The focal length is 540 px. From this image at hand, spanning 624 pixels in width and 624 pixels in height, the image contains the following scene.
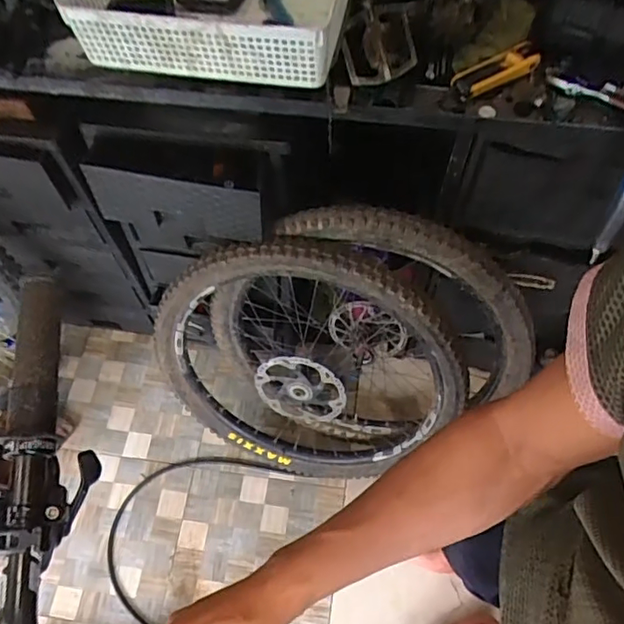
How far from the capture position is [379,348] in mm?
1217

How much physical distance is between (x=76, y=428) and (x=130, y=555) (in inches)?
14.99

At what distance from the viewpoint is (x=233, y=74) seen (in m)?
0.699

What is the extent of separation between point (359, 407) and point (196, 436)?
0.447m

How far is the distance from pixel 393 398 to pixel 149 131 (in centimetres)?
88.2

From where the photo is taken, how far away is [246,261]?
985 millimetres

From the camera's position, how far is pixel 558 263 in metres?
0.983

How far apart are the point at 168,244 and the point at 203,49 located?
0.560 m

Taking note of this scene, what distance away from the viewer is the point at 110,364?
1.545 metres

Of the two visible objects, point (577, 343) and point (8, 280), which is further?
point (8, 280)

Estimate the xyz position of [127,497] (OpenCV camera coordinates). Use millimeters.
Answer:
(-472, 476, 1360)

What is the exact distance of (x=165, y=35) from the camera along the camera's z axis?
66.3cm

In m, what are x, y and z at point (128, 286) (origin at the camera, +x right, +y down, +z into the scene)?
(-0.453, -0.061, 1.351)

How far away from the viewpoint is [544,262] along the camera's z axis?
982 millimetres

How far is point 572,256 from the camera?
0.972 m

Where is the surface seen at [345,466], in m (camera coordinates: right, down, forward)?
(0.083, 0.385, 1.325)

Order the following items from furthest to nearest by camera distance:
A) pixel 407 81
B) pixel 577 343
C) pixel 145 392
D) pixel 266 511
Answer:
pixel 145 392, pixel 266 511, pixel 407 81, pixel 577 343

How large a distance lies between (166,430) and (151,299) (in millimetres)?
363

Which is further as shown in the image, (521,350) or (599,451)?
(521,350)

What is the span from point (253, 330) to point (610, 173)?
74.1 centimetres

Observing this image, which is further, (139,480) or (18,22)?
(139,480)

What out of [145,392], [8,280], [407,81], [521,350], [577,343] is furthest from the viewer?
[145,392]

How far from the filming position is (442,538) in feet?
1.383
